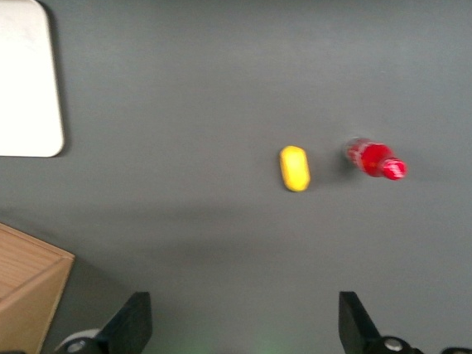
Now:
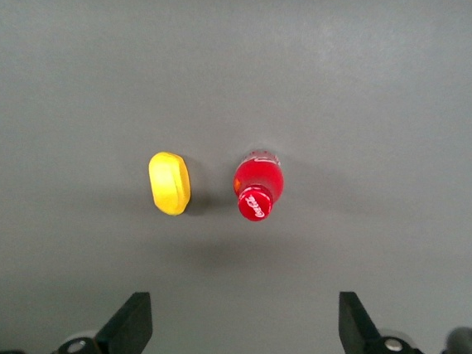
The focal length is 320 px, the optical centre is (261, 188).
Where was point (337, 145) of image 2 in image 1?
[414, 130]
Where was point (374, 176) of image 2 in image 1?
[442, 150]
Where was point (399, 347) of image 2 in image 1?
on the gripper
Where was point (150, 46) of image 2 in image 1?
[276, 70]
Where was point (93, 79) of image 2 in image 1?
[235, 97]
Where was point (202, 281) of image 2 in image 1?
[315, 241]
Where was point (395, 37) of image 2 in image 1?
[454, 48]
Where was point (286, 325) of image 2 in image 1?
[379, 270]
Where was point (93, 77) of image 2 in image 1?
[234, 96]
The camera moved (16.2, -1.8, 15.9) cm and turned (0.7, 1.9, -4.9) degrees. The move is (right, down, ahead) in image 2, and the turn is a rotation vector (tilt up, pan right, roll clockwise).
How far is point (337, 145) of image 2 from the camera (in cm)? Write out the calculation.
Match in image 1: (414, 130)
Lens distortion: small
Without the rotation = (414, 130) rotated by (-0.7, -1.9, 4.9) degrees = (405, 147)
Disparity in x = 405 - 337 = 68 px
Pixels from centre = 405 - 261 = 144 px
Depth = (focal length * move right - pixels from centre * move ahead) / disparity = (320 * 16.2 - 144 * 15.9) / 68 = (5184 - 2289.6) / 68 = 2894.4 / 68 = 42.6 cm
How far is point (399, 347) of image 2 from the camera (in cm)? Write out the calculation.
Match in image 1: it moves with the camera, so can't triangulate
Depth by eye ~ 9.2 cm
